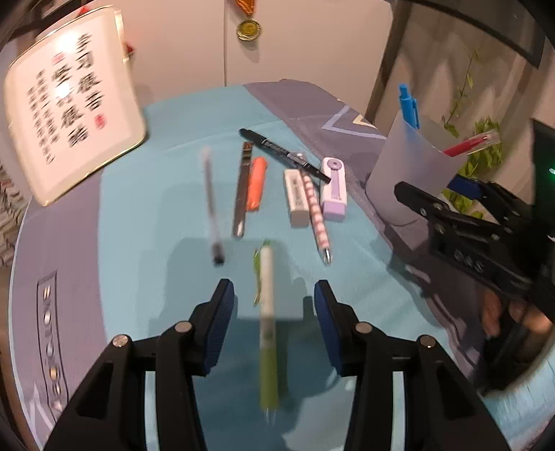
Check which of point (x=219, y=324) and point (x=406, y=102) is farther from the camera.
point (x=406, y=102)

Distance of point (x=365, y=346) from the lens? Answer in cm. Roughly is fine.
7

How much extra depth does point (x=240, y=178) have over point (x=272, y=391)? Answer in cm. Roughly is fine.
10

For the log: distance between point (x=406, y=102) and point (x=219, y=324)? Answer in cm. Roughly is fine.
19

